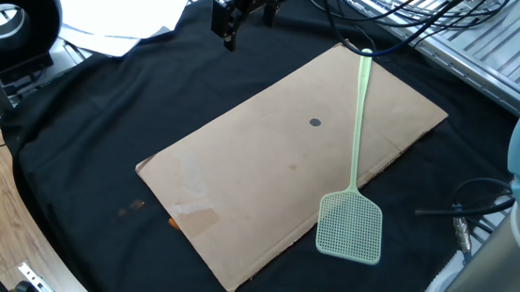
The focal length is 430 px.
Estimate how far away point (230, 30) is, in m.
0.685
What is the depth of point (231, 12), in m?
0.684
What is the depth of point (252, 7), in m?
0.672
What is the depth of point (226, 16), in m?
0.654
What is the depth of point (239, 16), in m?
0.674
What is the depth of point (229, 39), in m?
0.706
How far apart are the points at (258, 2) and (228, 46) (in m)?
0.085
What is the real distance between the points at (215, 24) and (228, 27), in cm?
2.1
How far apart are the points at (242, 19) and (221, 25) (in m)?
0.038
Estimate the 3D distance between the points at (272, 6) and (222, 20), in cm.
10.4
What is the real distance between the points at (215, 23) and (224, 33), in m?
0.022
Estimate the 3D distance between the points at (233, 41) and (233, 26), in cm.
3.2
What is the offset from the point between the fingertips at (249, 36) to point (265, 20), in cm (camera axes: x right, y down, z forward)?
2.8, -3.1, 1.3
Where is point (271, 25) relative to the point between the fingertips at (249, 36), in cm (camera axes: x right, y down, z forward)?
3.9, -1.9, 0.7
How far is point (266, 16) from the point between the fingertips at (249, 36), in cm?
4.7
